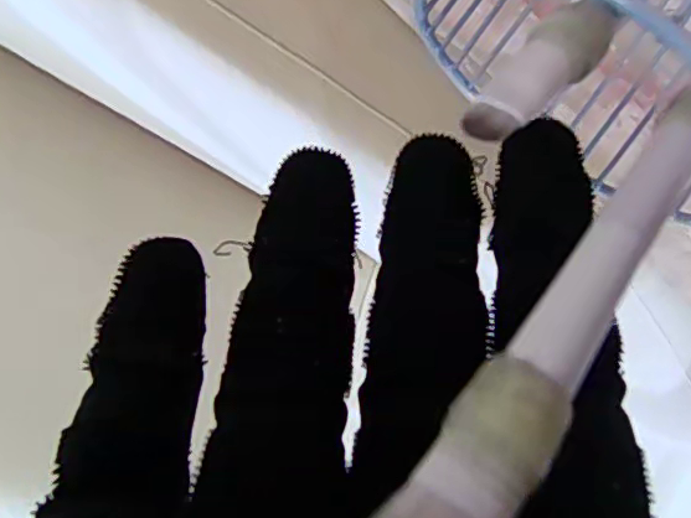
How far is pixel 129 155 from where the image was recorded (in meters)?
0.391

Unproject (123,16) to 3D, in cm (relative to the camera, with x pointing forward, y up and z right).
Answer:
(36.4, 13.0, -11.7)

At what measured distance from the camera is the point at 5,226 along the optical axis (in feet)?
1.222

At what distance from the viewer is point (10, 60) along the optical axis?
36.3 centimetres

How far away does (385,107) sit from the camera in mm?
433

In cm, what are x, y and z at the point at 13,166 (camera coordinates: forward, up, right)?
(37.0, 5.0, -17.2)

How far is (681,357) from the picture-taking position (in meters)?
0.608

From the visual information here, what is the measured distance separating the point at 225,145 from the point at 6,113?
11.3cm

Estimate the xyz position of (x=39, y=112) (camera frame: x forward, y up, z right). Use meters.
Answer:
(0.371, 0.079, -0.161)

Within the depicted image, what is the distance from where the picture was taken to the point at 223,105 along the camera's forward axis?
0.395 meters

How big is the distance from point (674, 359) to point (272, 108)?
438 millimetres

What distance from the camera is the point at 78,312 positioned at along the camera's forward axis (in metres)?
0.393

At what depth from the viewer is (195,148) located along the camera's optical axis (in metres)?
0.402

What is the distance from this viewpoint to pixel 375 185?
434 millimetres

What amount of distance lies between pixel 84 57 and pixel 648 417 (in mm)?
538
